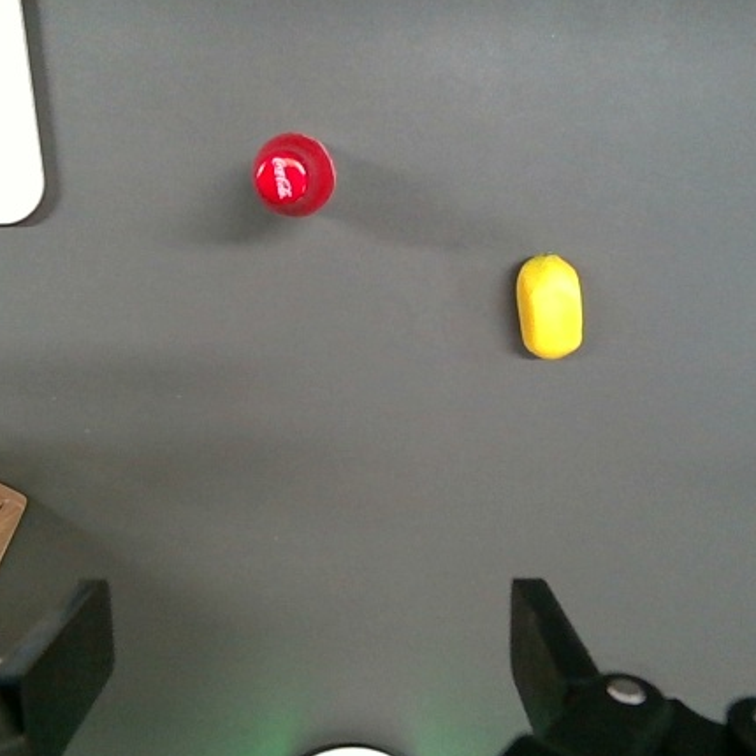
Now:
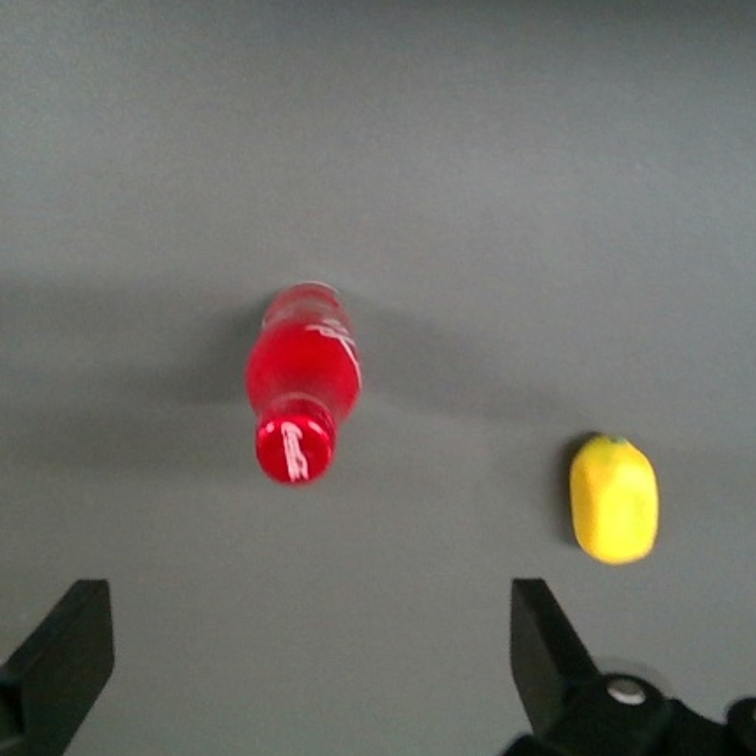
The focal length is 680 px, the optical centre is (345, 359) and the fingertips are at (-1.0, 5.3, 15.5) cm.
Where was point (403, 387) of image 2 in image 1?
[379, 226]
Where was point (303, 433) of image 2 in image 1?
[288, 164]
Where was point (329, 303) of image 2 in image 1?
[317, 152]
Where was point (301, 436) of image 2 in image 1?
[286, 166]
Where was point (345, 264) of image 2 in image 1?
[329, 124]
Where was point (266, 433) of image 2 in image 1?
[261, 169]
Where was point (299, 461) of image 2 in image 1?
[286, 185]
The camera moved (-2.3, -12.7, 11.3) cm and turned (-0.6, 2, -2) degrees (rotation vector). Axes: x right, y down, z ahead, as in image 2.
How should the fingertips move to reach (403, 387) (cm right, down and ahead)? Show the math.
Match in image 1: (379, 226)
Lens distortion: small
Without the rotation = (379, 226) rotated by (0.6, -2, 2) degrees = (360, 220)
Shift in y = 220 - 387 = -167 px
Pixels from centre = 220 - 359 = -139 px
Depth = (focal length * move down - pixels from centre * move ahead) / shift = (680 * (-12.7) - (-139) * 11.3) / (-167) = (-8636 - (-1570.7)) / (-167) = -7065.3 / (-167) = 42.3 cm
Right of the camera = (x - centre x) * depth / focal length = (403 - 345) * 42.3 / 680 = 3.6 cm
Down from the camera = (y - centre y) * depth / focal length = (387 - 359) * 42.3 / 680 = 1.7 cm
From the fingertips = (right, down, depth) - fingertips = (3.6, 1.7, 42.3) - (-1.0, 5.3, 15.5) = (4.6, -3.6, 26.8) cm
Between the fingers? no
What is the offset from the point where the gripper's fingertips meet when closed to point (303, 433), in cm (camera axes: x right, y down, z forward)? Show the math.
Match in image 1: (288, 164)
Lens distortion: small
Without the rotation = (288, 164) rotated by (0.6, -2, 2) degrees = (271, 153)
Shift in y = 153 - 433 = -280 px
Pixels from centre = 153 - 359 = -206 px
Depth = (focal length * move down - pixels from centre * move ahead) / shift = (680 * (-12.7) - (-206) * 11.3) / (-280) = (-8636 - (-2327.8)) / (-280) = -6308.2 / (-280) = 22.5 cm
Right of the camera = (x - centre x) * depth / focal length = (303 - 345) * 22.5 / 680 = -1.4 cm
Down from the camera = (y - centre y) * depth / focal length = (433 - 359) * 22.5 / 680 = 2.4 cm
From the fingertips = (right, down, depth) - fingertips = (-1.4, 2.4, 22.5) - (-1.0, 5.3, 15.5) = (-0.4, -2.9, 7.0) cm
Between the fingers? no
